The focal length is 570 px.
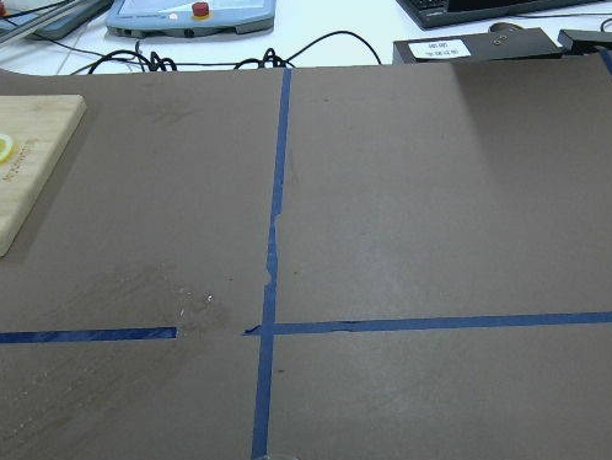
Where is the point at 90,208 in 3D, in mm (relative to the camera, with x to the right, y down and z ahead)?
(-205, -20, 553)

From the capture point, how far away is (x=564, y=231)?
1.639 ft

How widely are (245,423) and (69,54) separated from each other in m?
0.824

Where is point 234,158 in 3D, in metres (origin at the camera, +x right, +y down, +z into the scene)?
(-0.075, -0.075, 0.599)

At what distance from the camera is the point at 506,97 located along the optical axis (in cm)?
65.2

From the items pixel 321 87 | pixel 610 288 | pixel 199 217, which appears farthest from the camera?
pixel 321 87

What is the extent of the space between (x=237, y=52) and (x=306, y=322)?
2.144 ft

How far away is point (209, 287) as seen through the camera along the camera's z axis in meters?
0.475

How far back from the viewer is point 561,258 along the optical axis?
0.476 m

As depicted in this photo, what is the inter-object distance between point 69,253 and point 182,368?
169 mm

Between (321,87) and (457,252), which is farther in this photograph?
(321,87)

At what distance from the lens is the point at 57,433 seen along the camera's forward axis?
0.391 meters

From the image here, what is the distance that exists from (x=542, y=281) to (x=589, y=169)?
0.167 m

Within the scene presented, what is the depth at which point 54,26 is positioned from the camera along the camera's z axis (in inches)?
40.26

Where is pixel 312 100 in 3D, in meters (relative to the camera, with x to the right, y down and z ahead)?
(0.008, -0.152, 0.669)

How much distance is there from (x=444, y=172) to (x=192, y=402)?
0.326 meters

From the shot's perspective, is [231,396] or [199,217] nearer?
[231,396]

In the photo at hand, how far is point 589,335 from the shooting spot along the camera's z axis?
421mm

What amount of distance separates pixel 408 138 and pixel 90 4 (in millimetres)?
744

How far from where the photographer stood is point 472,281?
465mm

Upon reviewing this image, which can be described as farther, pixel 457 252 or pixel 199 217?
pixel 199 217

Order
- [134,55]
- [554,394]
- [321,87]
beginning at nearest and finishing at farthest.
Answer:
[554,394] < [321,87] < [134,55]

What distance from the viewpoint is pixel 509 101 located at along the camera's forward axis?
0.648m
